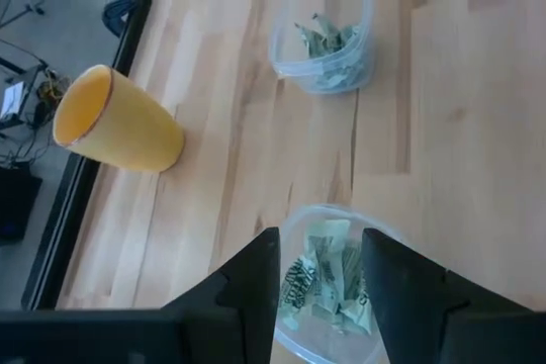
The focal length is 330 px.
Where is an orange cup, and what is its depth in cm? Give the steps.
Location: (114, 126)
Endpoints: (103, 162), (139, 88)
Size in the image = sqrt((139 - 103)^2 + (162 - 88)^2) = 82 px
Real size: about 7.9 cm
Distance = focal length * real size / size in the image = 330 * 7.9 / 82 = 31.8 cm
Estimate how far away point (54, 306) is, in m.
0.387
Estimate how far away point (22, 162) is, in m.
2.507
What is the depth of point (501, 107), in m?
0.226
